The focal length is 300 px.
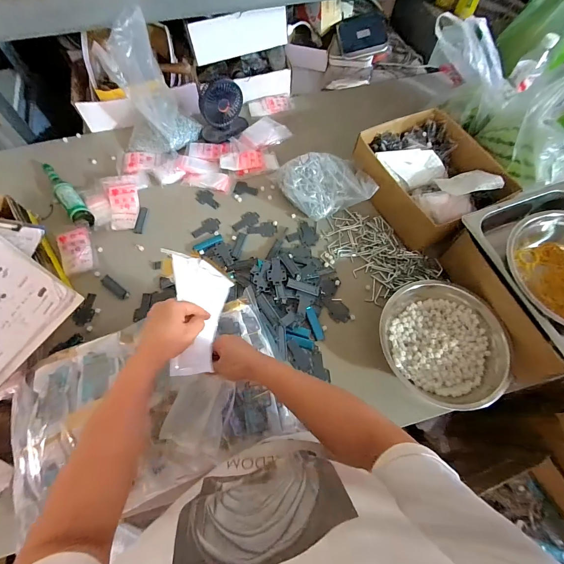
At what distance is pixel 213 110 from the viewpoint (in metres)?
0.82

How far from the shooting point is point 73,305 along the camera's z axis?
0.56 meters

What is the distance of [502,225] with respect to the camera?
2.266 feet

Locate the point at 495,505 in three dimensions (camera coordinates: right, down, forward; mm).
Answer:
(472, 493, 678)

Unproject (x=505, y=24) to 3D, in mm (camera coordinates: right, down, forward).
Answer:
(809, -931, 1112)

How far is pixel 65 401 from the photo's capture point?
0.47 metres

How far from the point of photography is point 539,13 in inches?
39.13

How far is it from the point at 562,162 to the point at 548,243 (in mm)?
241

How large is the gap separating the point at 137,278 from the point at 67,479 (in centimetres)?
46.9

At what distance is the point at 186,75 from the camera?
901mm

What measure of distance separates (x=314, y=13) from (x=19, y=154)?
1023 millimetres

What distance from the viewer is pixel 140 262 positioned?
2.406ft

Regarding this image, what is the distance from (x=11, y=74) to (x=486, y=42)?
4.559 feet

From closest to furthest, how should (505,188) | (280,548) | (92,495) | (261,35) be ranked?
1. (280,548)
2. (92,495)
3. (505,188)
4. (261,35)

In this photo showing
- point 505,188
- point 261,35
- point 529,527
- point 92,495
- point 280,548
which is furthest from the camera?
point 261,35

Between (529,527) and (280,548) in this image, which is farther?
(529,527)

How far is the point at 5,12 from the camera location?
0.66 metres

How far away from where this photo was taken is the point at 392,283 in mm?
715

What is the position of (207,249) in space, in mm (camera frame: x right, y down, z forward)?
(-181, -79, 741)

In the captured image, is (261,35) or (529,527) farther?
(261,35)

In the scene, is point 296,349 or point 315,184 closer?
point 296,349

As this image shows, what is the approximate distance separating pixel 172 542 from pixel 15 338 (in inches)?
18.75

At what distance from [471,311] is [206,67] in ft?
3.34
